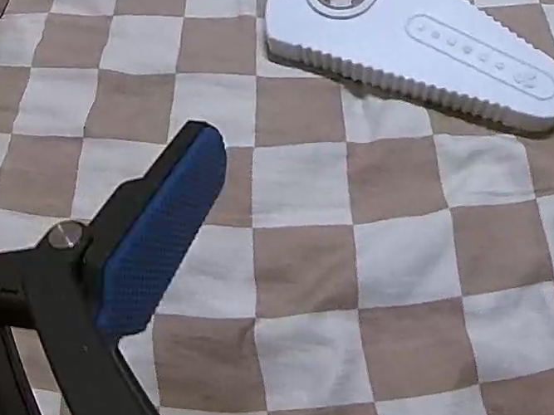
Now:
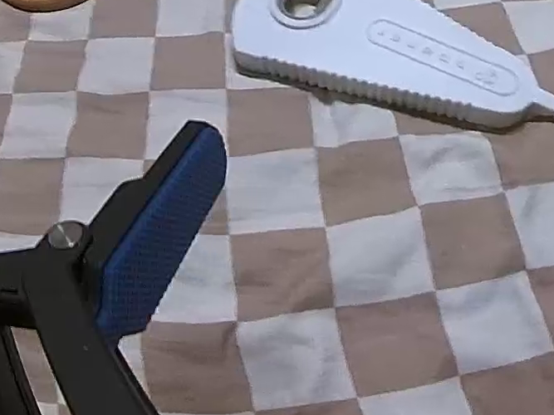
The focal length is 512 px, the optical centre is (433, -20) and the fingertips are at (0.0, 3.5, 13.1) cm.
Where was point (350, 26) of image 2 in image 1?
[388, 19]
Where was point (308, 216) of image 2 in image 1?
[335, 212]
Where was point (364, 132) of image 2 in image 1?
[397, 129]
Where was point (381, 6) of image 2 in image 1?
[421, 0]
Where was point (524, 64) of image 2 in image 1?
out of view
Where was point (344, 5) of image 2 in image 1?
out of view
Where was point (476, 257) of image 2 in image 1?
[504, 264]
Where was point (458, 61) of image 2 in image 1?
[496, 62]
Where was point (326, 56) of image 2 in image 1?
[361, 48]
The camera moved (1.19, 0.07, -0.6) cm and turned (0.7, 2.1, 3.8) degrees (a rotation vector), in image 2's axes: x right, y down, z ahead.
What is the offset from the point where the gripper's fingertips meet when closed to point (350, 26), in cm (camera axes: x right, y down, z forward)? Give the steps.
Same point in image 1: (388, 19)
Lens distortion: small
With the camera's turn undone = (388, 19) rotated by (-0.7, -2.1, -3.8) degrees = (372, 29)
Parallax in x = 372 - 350 = 22 px
Pixels from centre = 372 - 433 = -61 px
Depth = (focal length × move right - pixels from centre × move ahead) / parallax = (512 × 1.19 - (-61) × (-0.6)) / 22 = (609.28 - 36.6) / 22 = 572.68 / 22 = 26.0 cm
Right of the camera = (x - centre x) × depth / focal length = (350 - 433) × 26.0 / 512 = -4.2 cm
Down from the camera = (y - centre y) × depth / focal length = (26 - (-20)) × 26.0 / 512 = 2.3 cm
From the fingertips = (right, down, depth) - fingertips = (-4.2, 2.3, 26.0) - (0.0, 3.5, 13.1) = (-4.2, -1.2, 12.9) cm
Is that point where the fingertips would close? no
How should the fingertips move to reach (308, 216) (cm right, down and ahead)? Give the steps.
Same point in image 1: (335, 212)
Lens distortion: too large to triangulate
Estimated depth ≈ 18.8 cm
Right of the camera ≈ -5.1 cm
Down from the camera ≈ 9.6 cm
From the fingertips = (right, down, depth) - fingertips = (-5.1, 9.6, 18.8) - (0.0, 3.5, 13.1) = (-5.1, 6.1, 5.7) cm
Is that point where the fingertips would close? no
